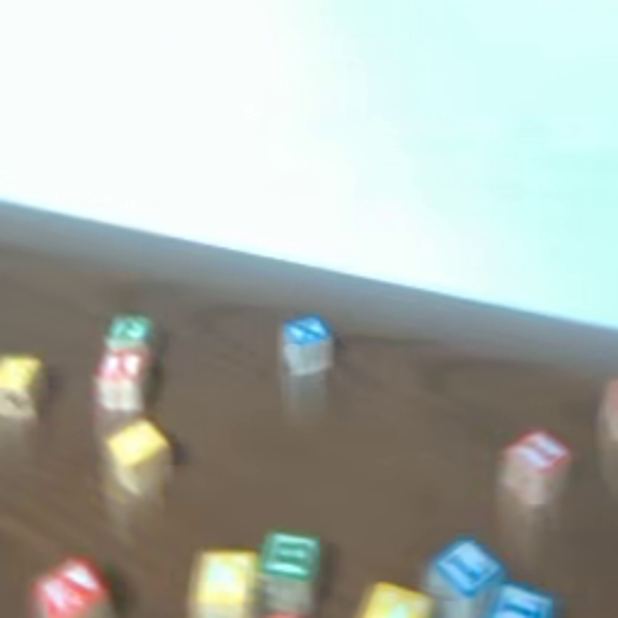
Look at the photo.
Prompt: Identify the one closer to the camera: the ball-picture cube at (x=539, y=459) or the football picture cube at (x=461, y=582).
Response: football picture cube

